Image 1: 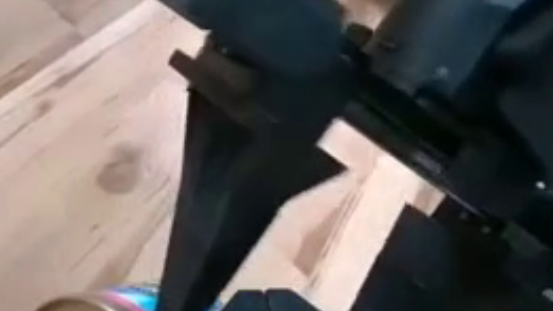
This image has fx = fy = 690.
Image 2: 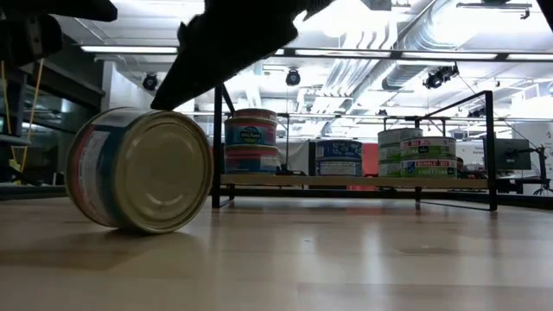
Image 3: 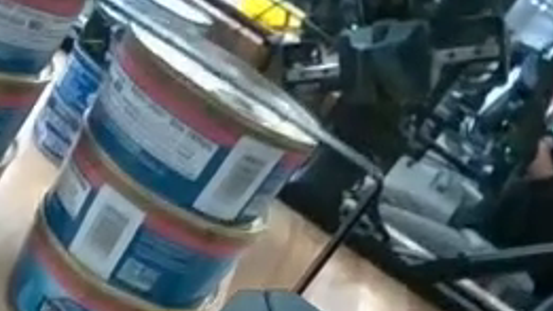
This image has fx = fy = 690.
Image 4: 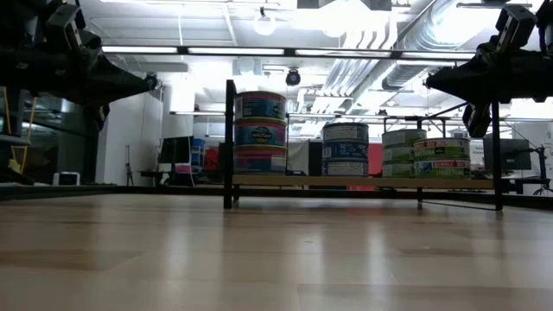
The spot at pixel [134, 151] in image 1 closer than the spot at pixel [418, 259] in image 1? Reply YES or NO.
NO
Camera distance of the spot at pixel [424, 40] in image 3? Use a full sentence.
The photo places the spot at pixel [424, 40] in image 3 at a depth of 0.570 m.
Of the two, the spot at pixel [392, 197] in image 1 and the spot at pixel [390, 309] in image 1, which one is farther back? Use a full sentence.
For the spot at pixel [392, 197] in image 1 versus the spot at pixel [390, 309] in image 1, the deeper object is the spot at pixel [392, 197] in image 1.
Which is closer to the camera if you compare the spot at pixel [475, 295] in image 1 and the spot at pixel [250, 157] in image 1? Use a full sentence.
Looking at the spot at pixel [475, 295] in image 1 and the spot at pixel [250, 157] in image 1, what sits nearer the lens is the spot at pixel [250, 157] in image 1.
